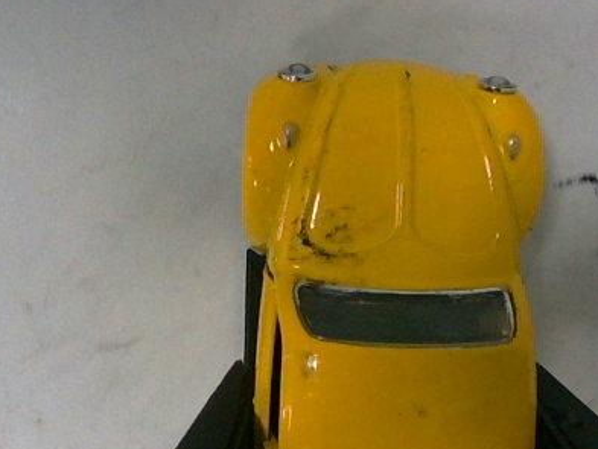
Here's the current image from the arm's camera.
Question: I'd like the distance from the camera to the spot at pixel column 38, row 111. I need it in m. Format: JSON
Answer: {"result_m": 0.108}

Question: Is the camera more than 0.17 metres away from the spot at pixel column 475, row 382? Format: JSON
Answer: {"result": false}

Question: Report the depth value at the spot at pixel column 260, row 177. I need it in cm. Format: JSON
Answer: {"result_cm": 8.7}

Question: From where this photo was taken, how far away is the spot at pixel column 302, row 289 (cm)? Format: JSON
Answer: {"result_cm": 8.1}

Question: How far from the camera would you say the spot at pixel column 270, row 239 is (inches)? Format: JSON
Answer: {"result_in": 3.5}

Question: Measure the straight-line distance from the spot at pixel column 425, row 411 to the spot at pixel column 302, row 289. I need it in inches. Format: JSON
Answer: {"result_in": 0.9}

